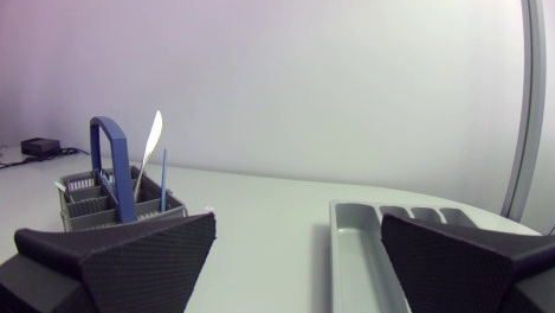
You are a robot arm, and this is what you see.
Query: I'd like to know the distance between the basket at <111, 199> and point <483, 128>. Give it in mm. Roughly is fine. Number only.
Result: 979
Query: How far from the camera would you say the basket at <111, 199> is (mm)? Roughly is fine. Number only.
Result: 311
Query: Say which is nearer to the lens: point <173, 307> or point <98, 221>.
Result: point <173, 307>
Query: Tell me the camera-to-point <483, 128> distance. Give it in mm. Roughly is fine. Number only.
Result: 688
